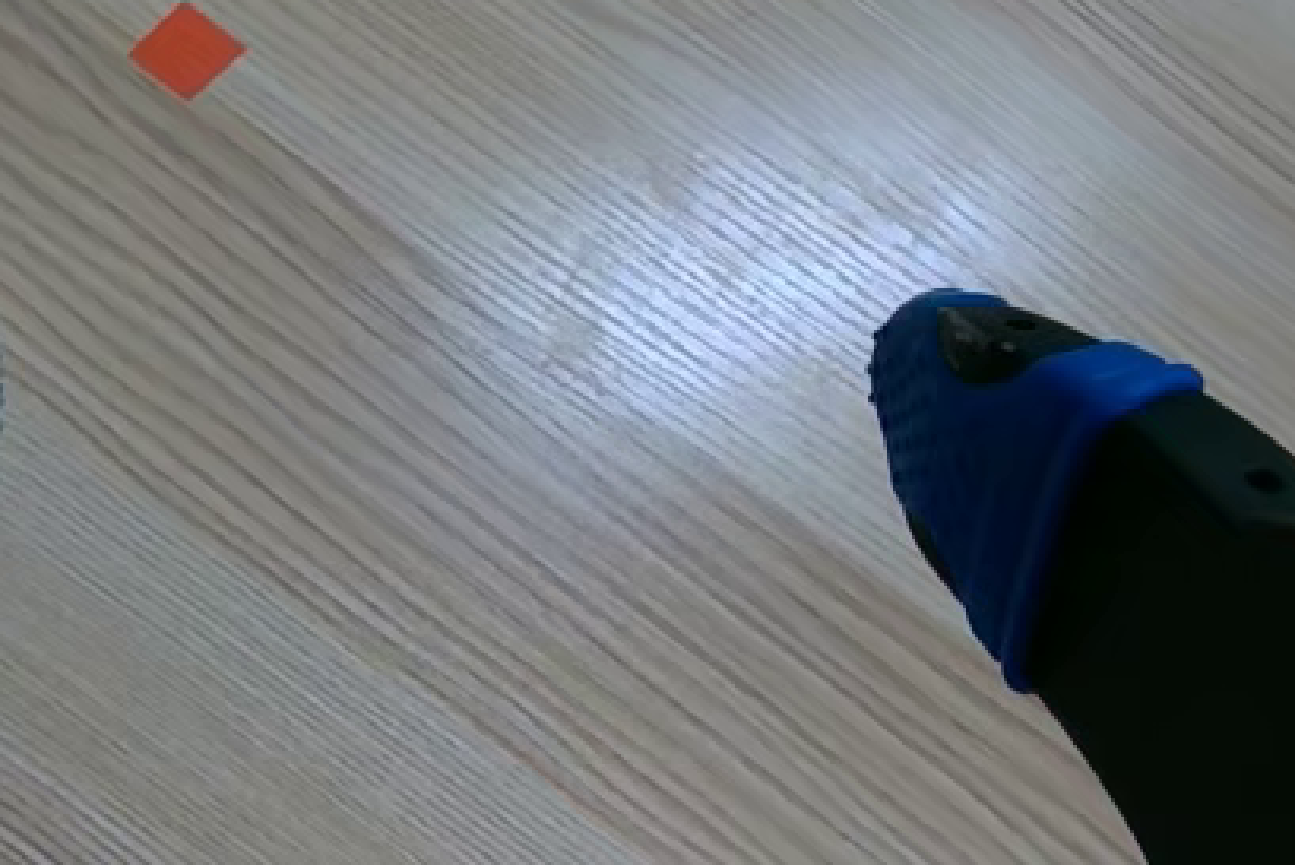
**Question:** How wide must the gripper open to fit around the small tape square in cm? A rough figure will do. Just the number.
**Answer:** 2

